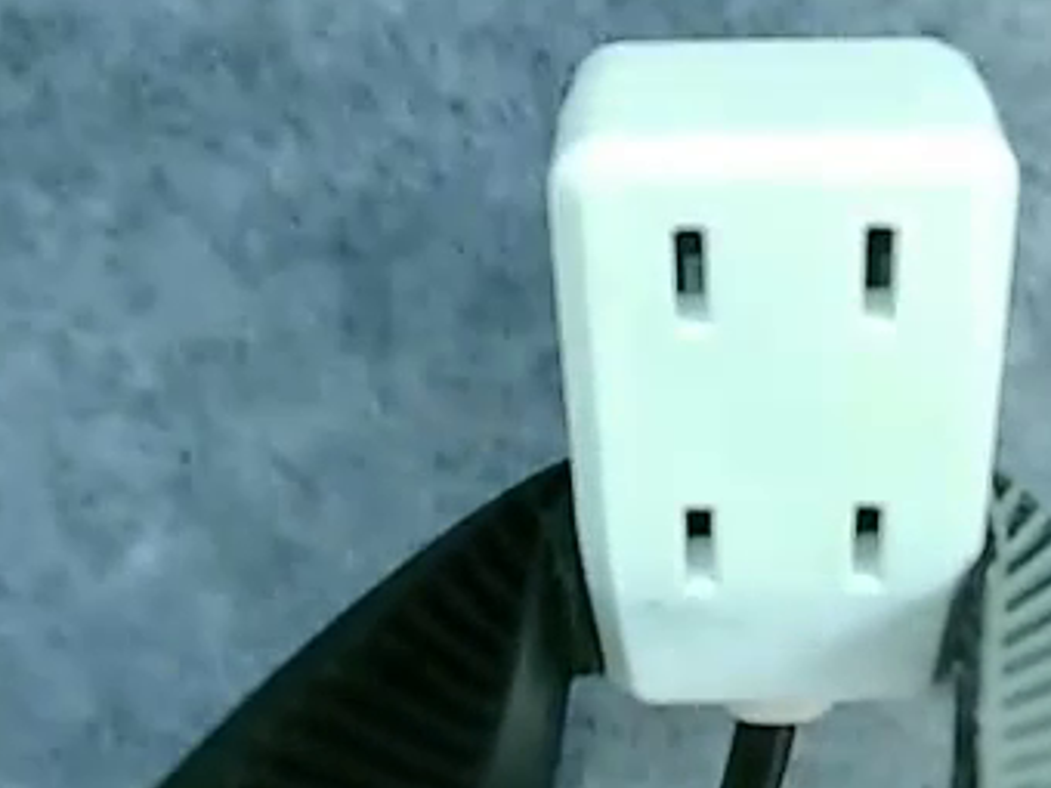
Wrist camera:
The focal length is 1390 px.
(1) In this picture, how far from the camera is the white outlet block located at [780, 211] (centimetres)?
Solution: 9.2cm
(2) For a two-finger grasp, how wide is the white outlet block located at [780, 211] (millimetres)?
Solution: 31mm
